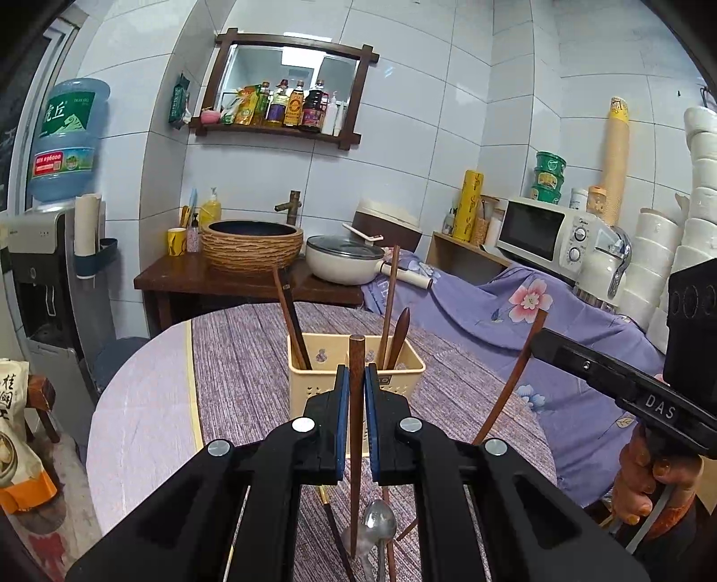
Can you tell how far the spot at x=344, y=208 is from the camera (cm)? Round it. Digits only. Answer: 124
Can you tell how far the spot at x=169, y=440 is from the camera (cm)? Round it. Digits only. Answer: 27
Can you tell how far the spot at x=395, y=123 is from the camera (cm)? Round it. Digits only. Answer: 113
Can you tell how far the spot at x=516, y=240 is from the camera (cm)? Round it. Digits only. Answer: 98
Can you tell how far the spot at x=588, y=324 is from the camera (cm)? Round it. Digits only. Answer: 57
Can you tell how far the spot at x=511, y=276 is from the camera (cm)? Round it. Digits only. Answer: 87
